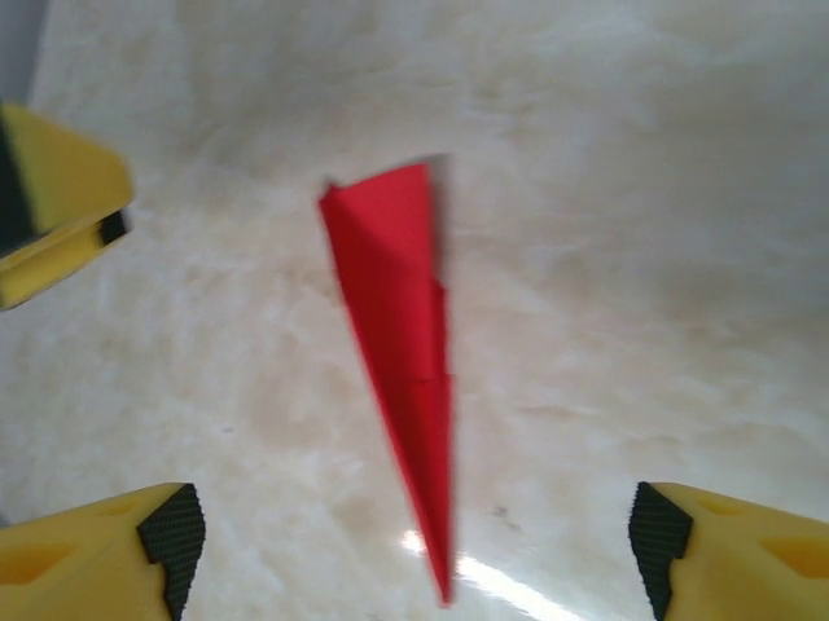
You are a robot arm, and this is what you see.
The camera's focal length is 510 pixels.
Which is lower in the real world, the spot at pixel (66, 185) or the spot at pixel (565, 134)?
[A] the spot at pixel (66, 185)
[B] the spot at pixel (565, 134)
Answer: B
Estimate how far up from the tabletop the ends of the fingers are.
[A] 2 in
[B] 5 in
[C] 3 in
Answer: B
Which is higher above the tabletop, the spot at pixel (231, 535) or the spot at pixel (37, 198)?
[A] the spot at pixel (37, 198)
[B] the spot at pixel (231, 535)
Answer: A
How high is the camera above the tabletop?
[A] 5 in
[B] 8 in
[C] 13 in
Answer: B
